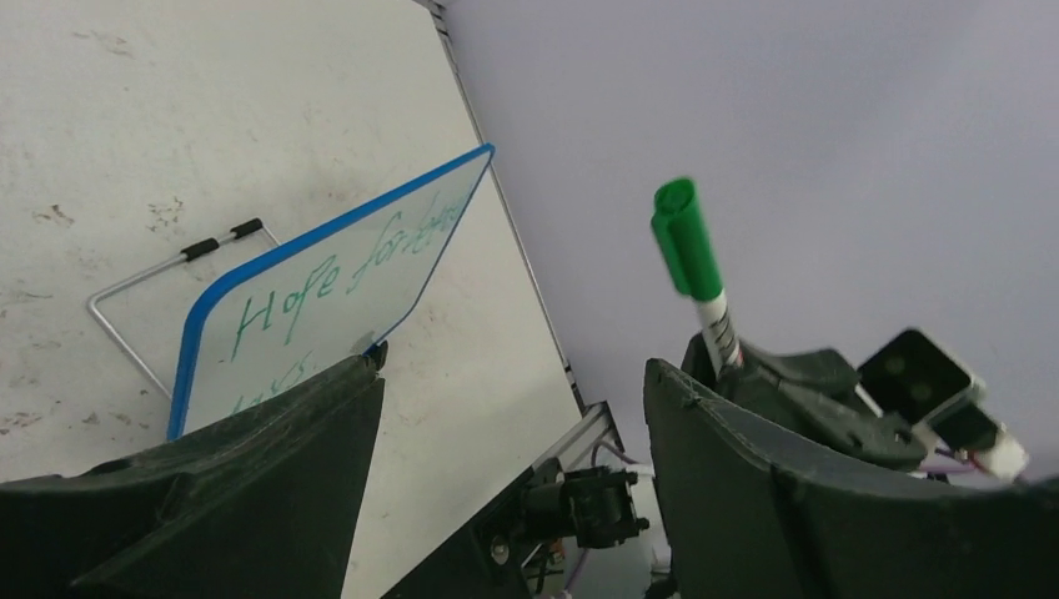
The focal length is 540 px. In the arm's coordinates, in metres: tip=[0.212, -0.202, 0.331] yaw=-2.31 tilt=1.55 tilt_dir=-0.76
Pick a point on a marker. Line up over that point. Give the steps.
Marker: pixel (678, 225)
Where the gripper would land: (52, 533)
Error right in the image ~ 0.000 m
Error up in the image ~ 0.024 m
Image right, in the arm's axes = (cos(yaw), sin(yaw)) = (cos(-2.31), sin(-2.31)) = (-0.674, -0.739)
Image up, in the arm's axes = (-sin(yaw), cos(yaw)) = (0.739, -0.674)
Move = error right * image right + error up * image up = 0.000 * (-0.674, -0.739) + 0.024 * (0.739, -0.674) = (0.018, -0.016) m
New position = tip + move = (0.212, -0.202) + (0.018, -0.016) = (0.230, -0.218) m
Length of the move = sqrt(0.018**2 + (-0.016)**2) = 0.024 m
Lined up already (within 0.02 m)? 0.024 >= 0.02, so no
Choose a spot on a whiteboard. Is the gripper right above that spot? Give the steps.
Whiteboard: pixel (299, 311)
Where the gripper would land: (52, 533)
Error right in the image ~ 0.017 m
Error up in the image ~ 0.099 m
Image right, in the arm's axes = (cos(yaw), sin(yaw)) = (cos(-2.31), sin(-2.31)) = (-0.674, -0.739)
Image up, in the arm's axes = (-sin(yaw), cos(yaw)) = (0.739, -0.674)
Move = error right * image right + error up * image up = 0.017 * (-0.674, -0.739) + 0.099 * (0.739, -0.674) = (0.062, -0.079) m
New position = tip + move = (0.212, -0.202) + (0.062, -0.079) = (0.274, -0.281) m
Length of the move = sqrt(0.062**2 + (-0.079)**2) = 0.100 m
Lined up (within 0.02 m)? 0.100 >= 0.02, so no
